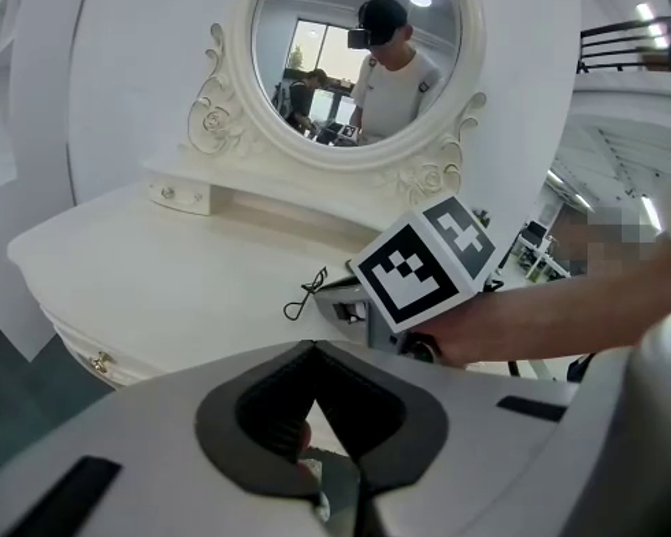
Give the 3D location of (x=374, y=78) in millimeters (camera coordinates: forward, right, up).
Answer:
(333, 94, 397)

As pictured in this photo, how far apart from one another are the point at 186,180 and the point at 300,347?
40.5 centimetres

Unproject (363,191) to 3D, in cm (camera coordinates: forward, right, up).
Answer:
(44.6, 6.6, 17.3)

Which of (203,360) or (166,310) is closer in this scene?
(203,360)

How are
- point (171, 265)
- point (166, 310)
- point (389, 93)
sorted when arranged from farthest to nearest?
point (389, 93)
point (171, 265)
point (166, 310)

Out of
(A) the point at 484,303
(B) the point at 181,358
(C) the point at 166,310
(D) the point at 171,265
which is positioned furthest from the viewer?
(D) the point at 171,265

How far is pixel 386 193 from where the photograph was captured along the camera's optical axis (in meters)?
0.447

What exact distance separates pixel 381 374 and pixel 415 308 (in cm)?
6.6

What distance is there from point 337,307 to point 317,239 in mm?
253

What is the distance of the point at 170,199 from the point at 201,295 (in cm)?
26.7

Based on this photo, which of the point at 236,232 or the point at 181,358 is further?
the point at 236,232

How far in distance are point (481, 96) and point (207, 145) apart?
622 mm

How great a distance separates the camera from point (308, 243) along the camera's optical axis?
1.364 feet

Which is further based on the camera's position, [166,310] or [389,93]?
[389,93]

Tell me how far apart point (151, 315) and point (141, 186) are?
42.9 centimetres

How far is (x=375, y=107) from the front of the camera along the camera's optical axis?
1.196ft

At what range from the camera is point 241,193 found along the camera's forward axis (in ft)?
1.483

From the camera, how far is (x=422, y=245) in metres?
0.120

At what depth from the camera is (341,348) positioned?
101mm

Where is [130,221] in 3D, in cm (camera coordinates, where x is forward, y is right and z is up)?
(27.2, -38.0, 7.8)

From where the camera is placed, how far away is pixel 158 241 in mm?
267

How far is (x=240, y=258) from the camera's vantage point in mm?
310

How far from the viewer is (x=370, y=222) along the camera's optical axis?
0.367 meters
